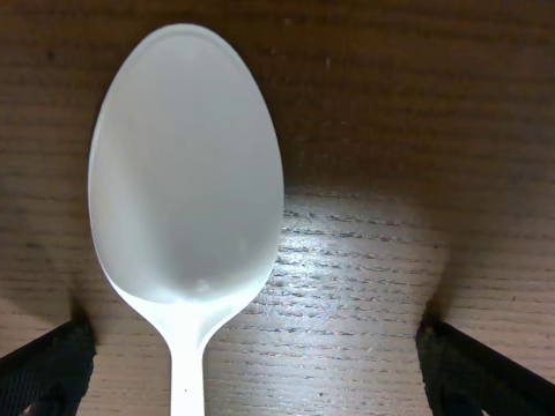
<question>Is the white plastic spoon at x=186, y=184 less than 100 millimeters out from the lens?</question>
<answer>Yes.</answer>
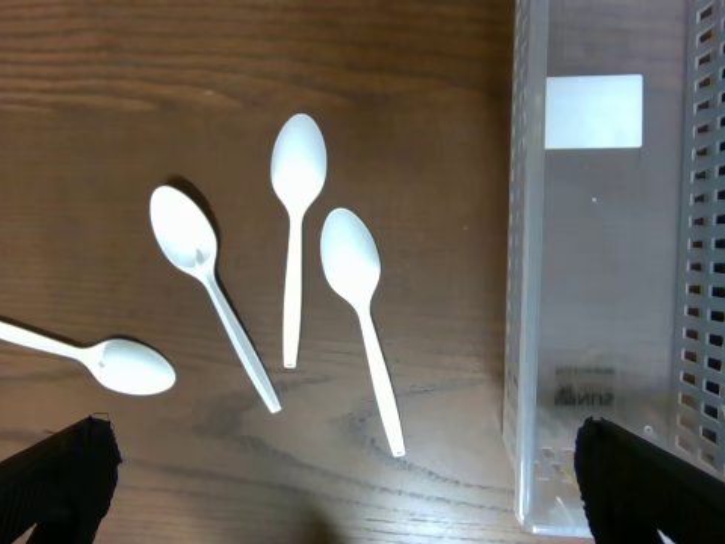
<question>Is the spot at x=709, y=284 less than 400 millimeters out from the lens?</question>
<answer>Yes.</answer>
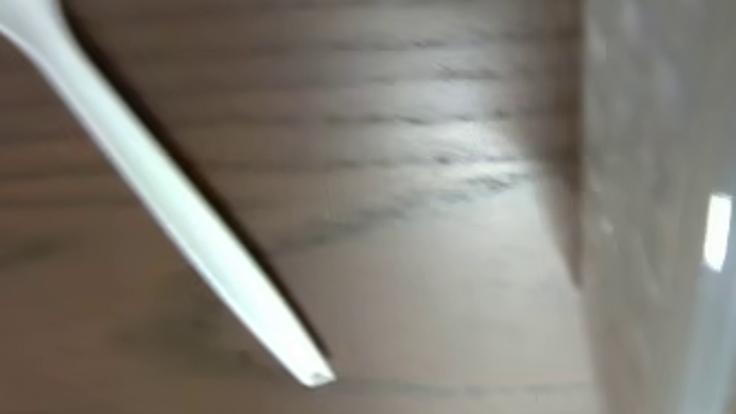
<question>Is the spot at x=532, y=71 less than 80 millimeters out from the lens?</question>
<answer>No.</answer>
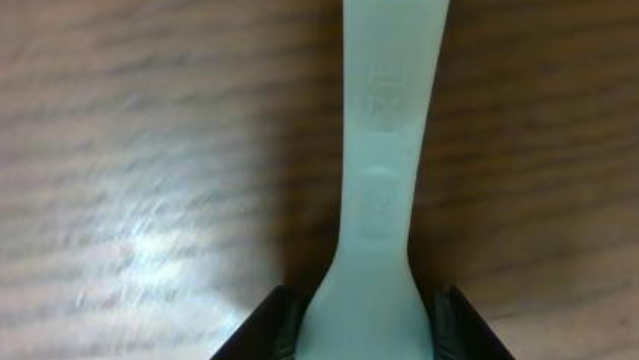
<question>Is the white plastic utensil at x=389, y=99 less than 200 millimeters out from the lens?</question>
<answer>Yes.</answer>
